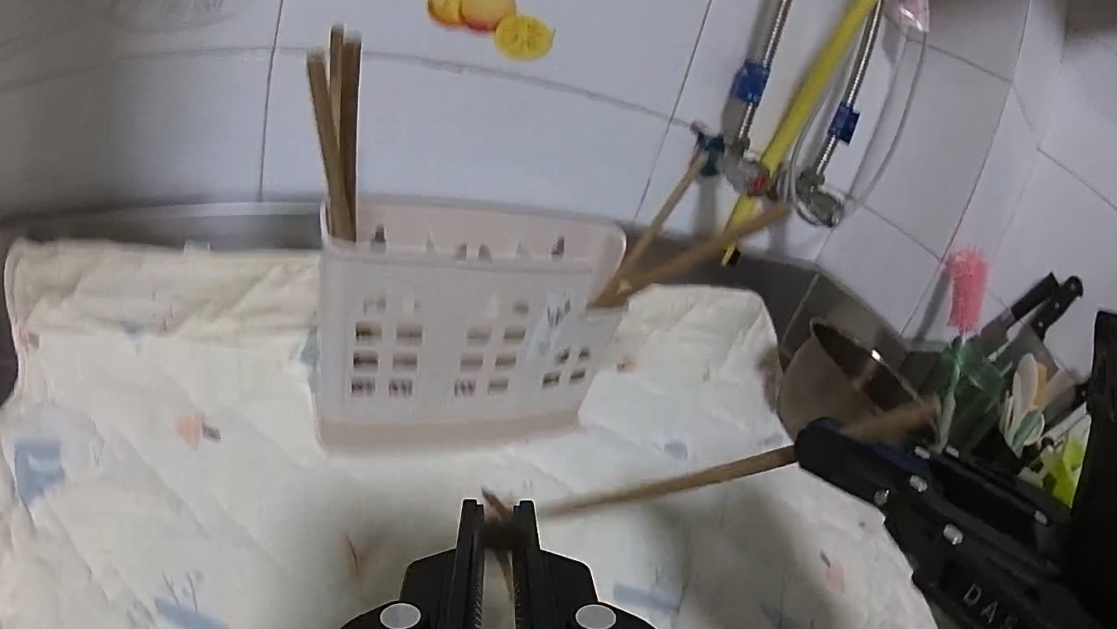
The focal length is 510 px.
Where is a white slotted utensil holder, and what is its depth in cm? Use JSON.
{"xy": [459, 328], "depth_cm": 27.5}
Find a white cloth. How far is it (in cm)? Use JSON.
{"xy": [155, 508], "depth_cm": 23.9}
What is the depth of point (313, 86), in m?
0.15
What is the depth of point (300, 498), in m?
0.28
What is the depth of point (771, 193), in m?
0.47
